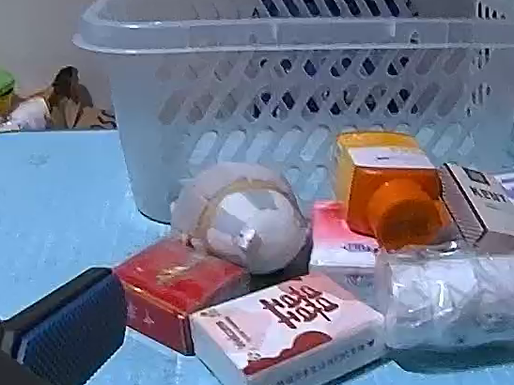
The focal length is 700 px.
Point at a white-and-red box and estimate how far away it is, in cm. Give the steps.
Location: (290, 336)
Opposite edges: (210, 372), (366, 302)
Apparent size = √((366 - 210)² + (372 - 302)²) = 171 px
Actual size ≈ 7.3 cm
Distance from the camera = focal length · actual size / apparent size = 700 · 7.3 / 171 = 29.9 cm
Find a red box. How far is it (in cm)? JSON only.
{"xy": [176, 283], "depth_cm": 30.9}
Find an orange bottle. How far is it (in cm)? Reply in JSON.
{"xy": [389, 188], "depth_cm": 33.8}
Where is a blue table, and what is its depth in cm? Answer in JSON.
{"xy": [23, 229], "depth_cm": 39.2}
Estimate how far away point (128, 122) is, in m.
0.386
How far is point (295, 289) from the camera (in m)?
0.304
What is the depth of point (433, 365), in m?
0.295
